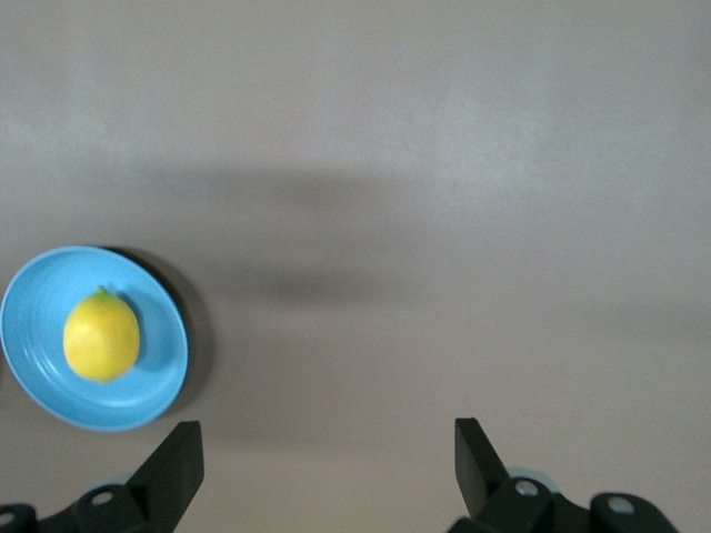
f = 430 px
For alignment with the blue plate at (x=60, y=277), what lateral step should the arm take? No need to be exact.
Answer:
left by 12 in
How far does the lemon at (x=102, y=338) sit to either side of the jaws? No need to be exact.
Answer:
left by 9 in
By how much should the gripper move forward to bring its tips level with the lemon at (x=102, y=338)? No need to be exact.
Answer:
9 in
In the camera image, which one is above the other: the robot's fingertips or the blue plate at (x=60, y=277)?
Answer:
the blue plate at (x=60, y=277)
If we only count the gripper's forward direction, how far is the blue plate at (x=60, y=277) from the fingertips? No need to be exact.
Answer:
11 in
